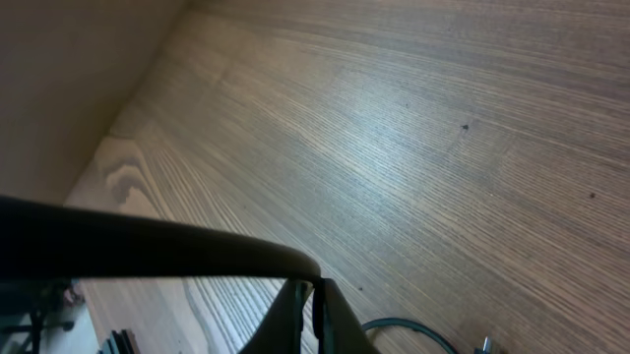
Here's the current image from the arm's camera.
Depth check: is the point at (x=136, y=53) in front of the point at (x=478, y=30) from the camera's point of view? nope
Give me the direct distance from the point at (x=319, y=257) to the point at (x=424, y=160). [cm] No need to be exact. 14cm
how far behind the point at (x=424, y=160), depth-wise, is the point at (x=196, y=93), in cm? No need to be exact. 24cm
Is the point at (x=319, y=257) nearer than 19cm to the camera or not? nope
